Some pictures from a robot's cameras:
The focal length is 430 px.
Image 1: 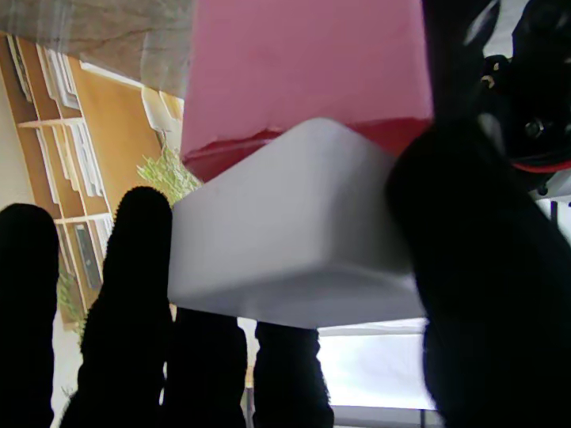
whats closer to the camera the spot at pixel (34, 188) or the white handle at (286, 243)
Looks like the white handle at (286, 243).
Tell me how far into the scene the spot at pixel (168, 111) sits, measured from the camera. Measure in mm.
Around 728 mm.
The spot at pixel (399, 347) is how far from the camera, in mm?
Roughly 1785 mm from the viewpoint.
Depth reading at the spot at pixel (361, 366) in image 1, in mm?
That's 1808 mm.
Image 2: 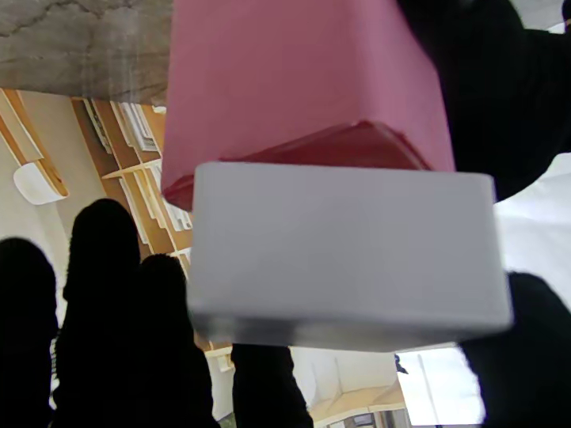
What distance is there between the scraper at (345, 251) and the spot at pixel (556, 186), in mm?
About 1707 mm.
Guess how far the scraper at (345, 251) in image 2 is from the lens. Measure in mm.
About 79 mm.
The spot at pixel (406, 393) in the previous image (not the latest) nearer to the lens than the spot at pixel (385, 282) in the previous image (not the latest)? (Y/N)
N.
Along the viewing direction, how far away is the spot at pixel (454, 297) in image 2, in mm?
Roughly 80 mm from the viewpoint.
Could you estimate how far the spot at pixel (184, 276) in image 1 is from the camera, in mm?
98 mm or so.
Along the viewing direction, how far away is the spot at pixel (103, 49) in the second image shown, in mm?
Approximately 413 mm.
